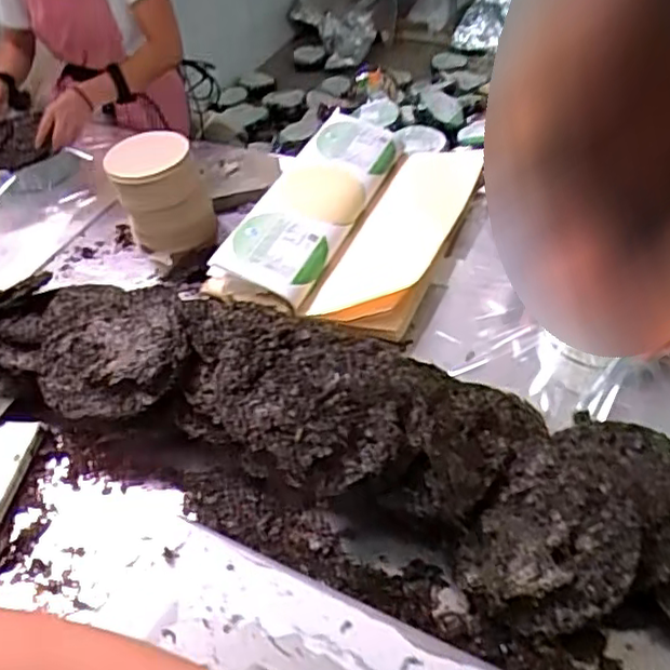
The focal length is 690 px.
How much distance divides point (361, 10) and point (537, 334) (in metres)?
2.157

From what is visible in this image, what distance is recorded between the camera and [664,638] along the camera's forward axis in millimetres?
687

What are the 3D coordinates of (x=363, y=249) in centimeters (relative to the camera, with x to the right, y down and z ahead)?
(4.7, -14.1, 113.3)

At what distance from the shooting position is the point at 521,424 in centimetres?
83.6

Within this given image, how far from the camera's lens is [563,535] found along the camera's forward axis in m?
0.708

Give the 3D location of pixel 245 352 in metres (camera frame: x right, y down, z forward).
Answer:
(-0.111, 0.022, 0.863)

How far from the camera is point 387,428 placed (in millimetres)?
759

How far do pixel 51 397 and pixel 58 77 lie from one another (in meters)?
0.868

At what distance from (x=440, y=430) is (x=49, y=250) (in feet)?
2.693

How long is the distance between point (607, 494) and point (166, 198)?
0.751 metres

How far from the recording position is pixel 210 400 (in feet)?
2.804

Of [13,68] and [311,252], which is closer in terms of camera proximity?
[311,252]

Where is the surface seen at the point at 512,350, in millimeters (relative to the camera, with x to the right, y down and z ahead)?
(244, 22, 950)

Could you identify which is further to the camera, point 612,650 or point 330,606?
point 612,650

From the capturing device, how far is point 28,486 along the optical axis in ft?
2.896

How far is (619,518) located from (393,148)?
776 millimetres

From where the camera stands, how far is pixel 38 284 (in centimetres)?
103.5

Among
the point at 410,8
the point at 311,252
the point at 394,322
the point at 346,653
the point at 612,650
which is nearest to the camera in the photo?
the point at 346,653

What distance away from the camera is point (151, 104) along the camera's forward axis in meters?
1.371

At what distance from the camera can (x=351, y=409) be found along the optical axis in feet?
2.505

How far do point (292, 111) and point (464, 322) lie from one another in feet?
4.940

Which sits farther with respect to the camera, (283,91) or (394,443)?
(283,91)

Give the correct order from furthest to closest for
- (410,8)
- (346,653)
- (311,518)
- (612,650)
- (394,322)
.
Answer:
(410,8), (394,322), (311,518), (612,650), (346,653)
